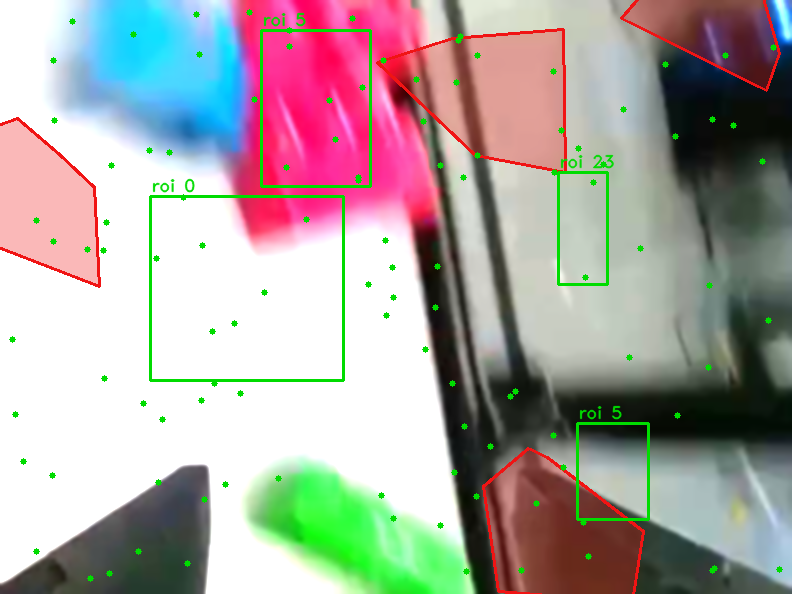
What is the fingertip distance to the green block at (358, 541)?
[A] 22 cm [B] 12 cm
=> [A] 22 cm
